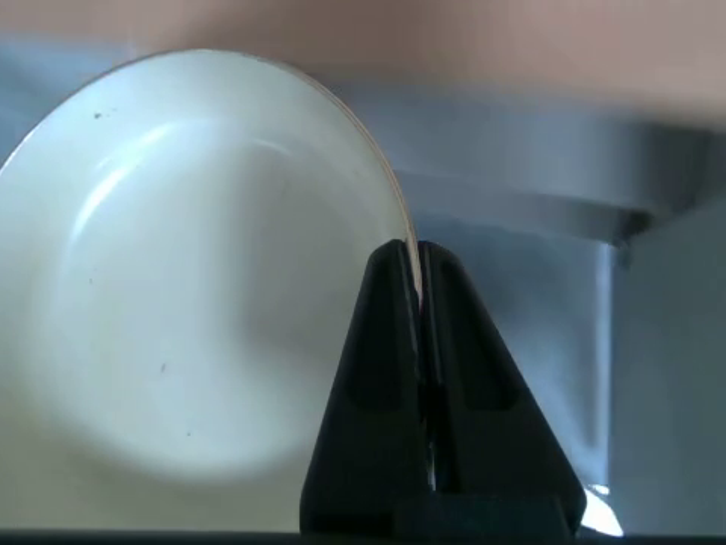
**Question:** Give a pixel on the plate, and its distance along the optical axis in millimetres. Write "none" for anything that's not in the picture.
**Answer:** (x=182, y=288), 169 millimetres

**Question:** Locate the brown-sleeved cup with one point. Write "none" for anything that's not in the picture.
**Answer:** none

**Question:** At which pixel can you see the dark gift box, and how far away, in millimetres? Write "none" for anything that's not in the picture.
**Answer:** none

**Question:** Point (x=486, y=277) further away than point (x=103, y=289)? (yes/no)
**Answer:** yes

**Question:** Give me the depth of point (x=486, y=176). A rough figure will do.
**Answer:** 560 millimetres

